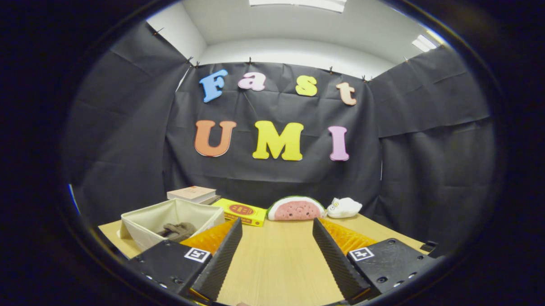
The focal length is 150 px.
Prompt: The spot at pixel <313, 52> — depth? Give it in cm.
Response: 125.7 cm

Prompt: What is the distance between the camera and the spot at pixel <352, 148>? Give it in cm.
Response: 105.9 cm

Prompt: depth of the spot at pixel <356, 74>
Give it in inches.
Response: 47.2 in

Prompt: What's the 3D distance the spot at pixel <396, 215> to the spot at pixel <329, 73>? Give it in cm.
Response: 165.7 cm

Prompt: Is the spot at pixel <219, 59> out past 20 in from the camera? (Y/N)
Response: Y

